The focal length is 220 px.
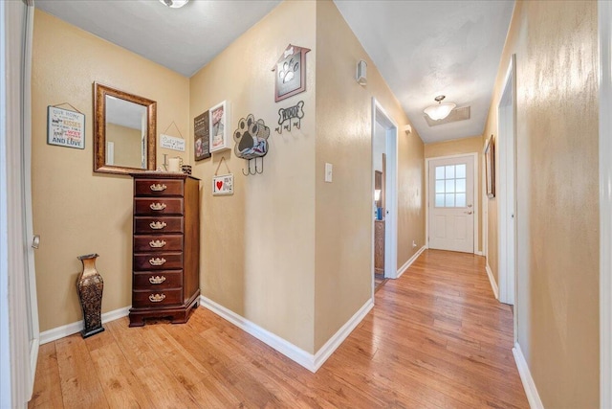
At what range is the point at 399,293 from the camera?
2.47 m

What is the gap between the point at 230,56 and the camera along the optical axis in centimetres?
195

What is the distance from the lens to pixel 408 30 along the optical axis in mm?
1740

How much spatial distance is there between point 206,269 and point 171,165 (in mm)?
1055

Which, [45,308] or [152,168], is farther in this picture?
[152,168]

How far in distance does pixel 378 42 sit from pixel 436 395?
8.34 feet

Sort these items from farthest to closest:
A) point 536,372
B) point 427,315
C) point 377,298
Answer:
1. point 377,298
2. point 427,315
3. point 536,372

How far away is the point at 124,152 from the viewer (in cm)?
198

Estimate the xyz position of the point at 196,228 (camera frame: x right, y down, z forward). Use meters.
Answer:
(-1.09, 0.24, 2.14)

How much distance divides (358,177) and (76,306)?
2520 mm

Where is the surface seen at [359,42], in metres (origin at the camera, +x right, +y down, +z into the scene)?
(0.46, -1.41, 1.88)

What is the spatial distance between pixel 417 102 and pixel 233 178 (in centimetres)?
276

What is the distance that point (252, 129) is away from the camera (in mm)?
1684

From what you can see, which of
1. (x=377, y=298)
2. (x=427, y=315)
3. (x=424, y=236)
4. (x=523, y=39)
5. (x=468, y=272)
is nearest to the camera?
(x=523, y=39)

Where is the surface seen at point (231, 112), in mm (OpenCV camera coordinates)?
(-658, -815, 1916)

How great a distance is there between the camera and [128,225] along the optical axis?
2.02m

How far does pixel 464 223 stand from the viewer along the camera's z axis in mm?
4551

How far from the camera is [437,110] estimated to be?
9.05 feet

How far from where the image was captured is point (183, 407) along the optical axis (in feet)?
3.56

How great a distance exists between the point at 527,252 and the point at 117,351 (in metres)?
2.74

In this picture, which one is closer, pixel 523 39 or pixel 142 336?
pixel 523 39

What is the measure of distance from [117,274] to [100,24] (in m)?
2.08
